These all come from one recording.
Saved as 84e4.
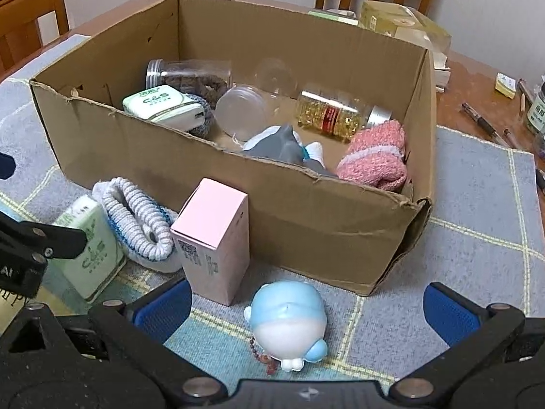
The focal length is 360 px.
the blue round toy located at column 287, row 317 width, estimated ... 0.046 metres
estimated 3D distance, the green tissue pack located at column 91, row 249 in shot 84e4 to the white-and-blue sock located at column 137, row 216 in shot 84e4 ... 0.038 metres
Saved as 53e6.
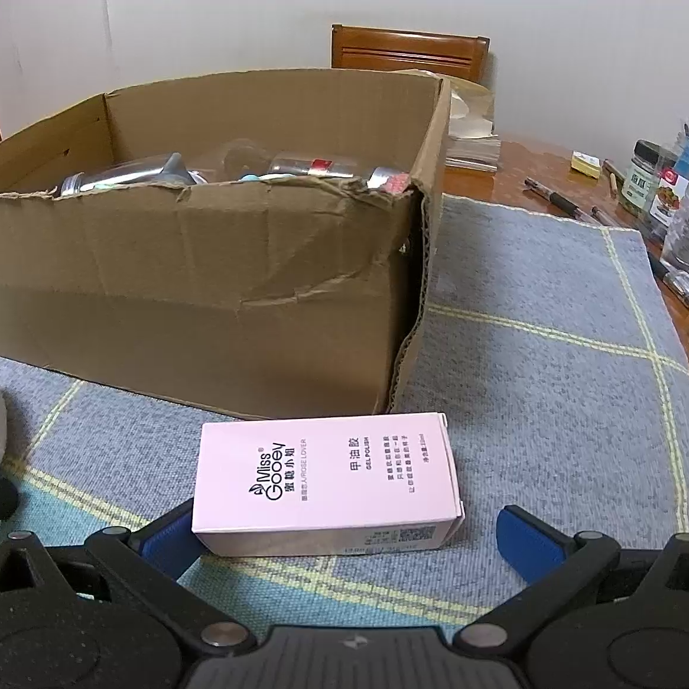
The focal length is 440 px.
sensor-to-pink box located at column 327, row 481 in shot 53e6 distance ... 0.129 metres
